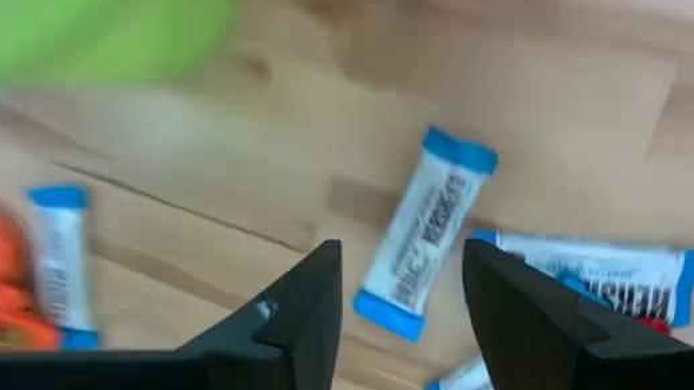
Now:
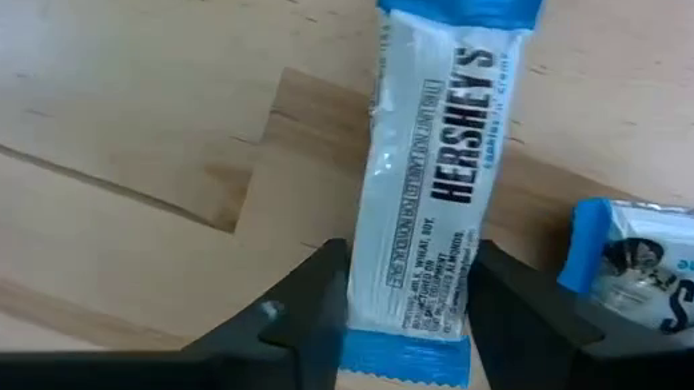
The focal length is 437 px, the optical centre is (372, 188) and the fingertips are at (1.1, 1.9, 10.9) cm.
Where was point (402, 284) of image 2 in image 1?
[397, 275]
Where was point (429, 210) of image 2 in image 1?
[418, 243]
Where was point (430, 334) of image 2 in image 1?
[402, 305]
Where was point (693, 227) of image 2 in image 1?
[547, 246]
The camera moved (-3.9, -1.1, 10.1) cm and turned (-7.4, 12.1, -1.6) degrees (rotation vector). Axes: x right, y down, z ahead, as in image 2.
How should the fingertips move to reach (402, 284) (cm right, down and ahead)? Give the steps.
Match in image 1: (397, 275)
Lens distortion: small
With the camera's turn undone = (397, 275) rotated by (7.4, -12.1, 1.6) degrees = (303, 217)
Shift in x = 303 - 402 = -99 px
Pixels from centre = 303 - 372 = -69 px
Depth = (focal length * move right - pixels from centre * move ahead) / shift = (437 * (-3.9) - (-69) * 10.1) / (-99) = (-1704.3 - (-696.9)) / (-99) = -1007.4 / (-99) = 10.2 cm
Right of the camera = (x - centre x) * depth / focal length = (402 - 372) * 10.2 / 437 = 0.7 cm
Down from the camera = (y - centre y) * depth / focal length = (284 - 188) * 10.2 / 437 = 2.2 cm
From the fingertips = (right, down, depth) - fingertips = (0.7, 2.2, 10.2) - (1.1, 1.9, 10.9) = (-0.4, 0.3, -0.7) cm
Between the fingers? yes
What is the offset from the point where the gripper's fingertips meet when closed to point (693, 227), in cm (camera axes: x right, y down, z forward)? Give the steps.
Match in image 1: (547, 246)
Lens distortion: small
With the camera's turn undone = (547, 246) rotated by (7.4, -12.1, 1.6) degrees = (445, 191)
Shift in x = 445 - 693 = -248 px
Pixels from centre = 445 - 372 = 73 px
Depth = (focal length * move right - pixels from centre * move ahead) / shift = (437 * (-3.9) - 73 * 10.1) / (-248) = (-1704.3 - 737.3) / (-248) = -2441.6 / (-248) = 9.8 cm
Right of the camera = (x - centre x) * depth / focal length = (693 - 372) * 9.8 / 437 = 7.2 cm
Down from the camera = (y - centre y) * depth / focal length = (227 - 188) * 9.8 / 437 = 0.9 cm
From the fingertips = (right, down, depth) - fingertips = (7.2, 0.9, 9.8) - (1.1, 1.9, 10.9) = (6.1, -1.0, -1.1) cm
Between the fingers? no
